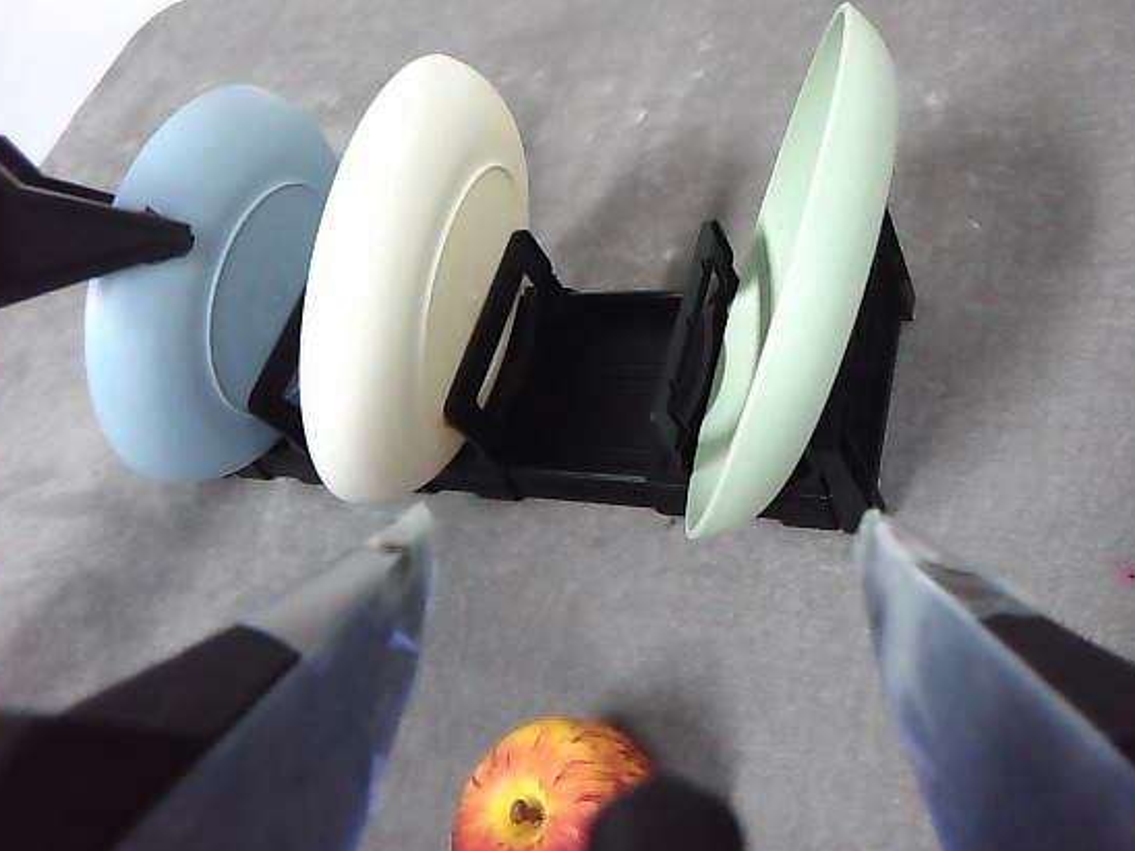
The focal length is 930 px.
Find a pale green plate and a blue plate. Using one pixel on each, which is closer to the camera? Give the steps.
Pale green plate: pixel (821, 218), depth ≈ 26.0 cm
Blue plate: pixel (185, 330), depth ≈ 40.4 cm
Comparison: 26.0 < 40.4
Answer: pale green plate
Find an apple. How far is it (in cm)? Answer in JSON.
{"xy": [531, 802], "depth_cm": 31.5}
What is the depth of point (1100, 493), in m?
0.354
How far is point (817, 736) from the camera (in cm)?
34.8
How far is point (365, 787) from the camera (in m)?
0.091
